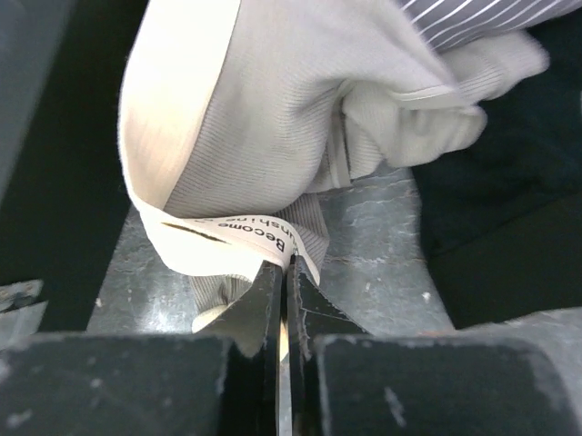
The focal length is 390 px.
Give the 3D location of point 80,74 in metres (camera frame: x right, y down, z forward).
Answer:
(-0.083, -0.057, 0.153)

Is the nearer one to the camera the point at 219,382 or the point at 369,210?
the point at 219,382

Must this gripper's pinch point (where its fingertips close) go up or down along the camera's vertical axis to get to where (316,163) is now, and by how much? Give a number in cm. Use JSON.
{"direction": "up", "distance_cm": 3.9}

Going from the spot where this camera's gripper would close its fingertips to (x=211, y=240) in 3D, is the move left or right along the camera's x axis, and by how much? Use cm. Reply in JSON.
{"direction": "left", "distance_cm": 2.5}

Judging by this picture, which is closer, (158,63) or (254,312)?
(254,312)

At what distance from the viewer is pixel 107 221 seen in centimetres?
21.2

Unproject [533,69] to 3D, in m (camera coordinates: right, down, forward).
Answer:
(0.102, -0.062, 0.164)

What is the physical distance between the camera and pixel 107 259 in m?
0.227

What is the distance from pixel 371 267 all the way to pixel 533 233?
82 mm

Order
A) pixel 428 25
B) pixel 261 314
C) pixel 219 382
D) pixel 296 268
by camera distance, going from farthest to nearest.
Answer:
pixel 428 25
pixel 296 268
pixel 261 314
pixel 219 382

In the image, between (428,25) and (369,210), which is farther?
(369,210)

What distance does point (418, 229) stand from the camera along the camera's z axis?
22.1 cm

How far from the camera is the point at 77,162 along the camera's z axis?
0.555 ft

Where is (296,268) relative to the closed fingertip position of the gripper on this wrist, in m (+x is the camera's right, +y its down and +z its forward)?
(0.004, -0.001, -0.025)

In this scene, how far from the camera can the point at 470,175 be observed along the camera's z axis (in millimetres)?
188

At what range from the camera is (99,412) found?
0.099 feet

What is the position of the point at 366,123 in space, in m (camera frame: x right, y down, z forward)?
(0.032, -0.040, 0.168)

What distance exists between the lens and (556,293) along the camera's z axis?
0.567 feet

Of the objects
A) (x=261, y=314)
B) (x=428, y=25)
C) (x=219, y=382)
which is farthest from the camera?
(x=428, y=25)

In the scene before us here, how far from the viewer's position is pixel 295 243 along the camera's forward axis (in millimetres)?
149

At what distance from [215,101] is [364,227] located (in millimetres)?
123

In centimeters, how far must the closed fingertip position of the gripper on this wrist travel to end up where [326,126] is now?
5.5

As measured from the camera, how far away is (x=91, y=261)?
0.209 metres

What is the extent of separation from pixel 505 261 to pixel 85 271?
0.208m

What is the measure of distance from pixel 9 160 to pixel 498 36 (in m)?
0.197

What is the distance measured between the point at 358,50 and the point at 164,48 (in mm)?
64

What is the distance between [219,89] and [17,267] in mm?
109
